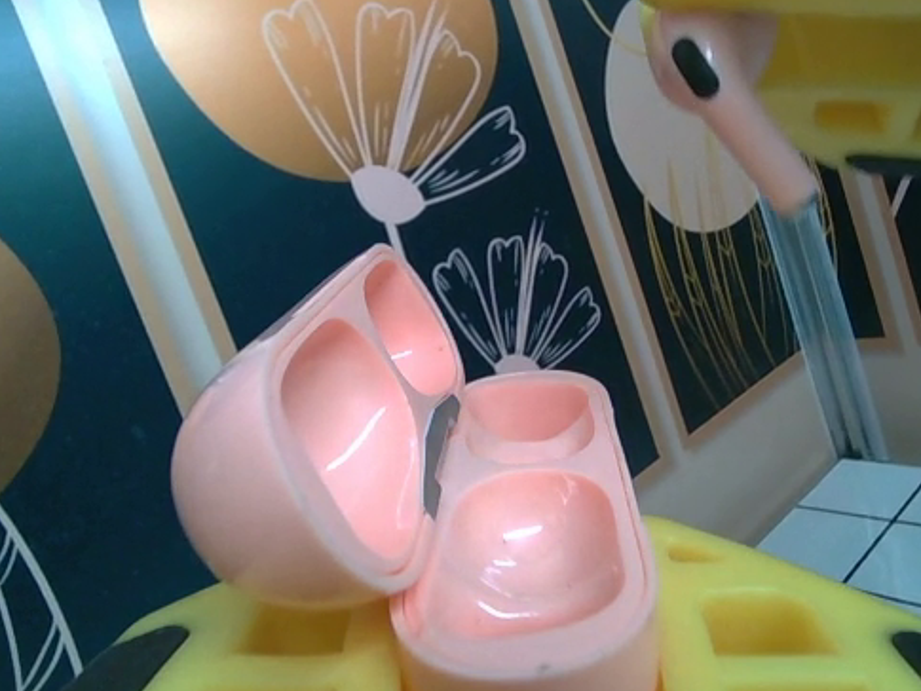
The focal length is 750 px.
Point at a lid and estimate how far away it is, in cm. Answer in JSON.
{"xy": [312, 528], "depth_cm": 5.6}
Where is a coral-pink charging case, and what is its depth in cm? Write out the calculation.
Position in the image: (509, 557)
Endpoints: (240, 354), (658, 667)
Apparent span = √((658 - 240)² + (667 - 354)²) = 522 px
True span ≈ 4.2 cm
Distance = focal length · true span / apparent span = 750 · 4.2 / 522 = 6.0 cm
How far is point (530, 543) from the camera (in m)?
0.07
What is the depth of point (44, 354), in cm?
40.0
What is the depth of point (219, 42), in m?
0.47
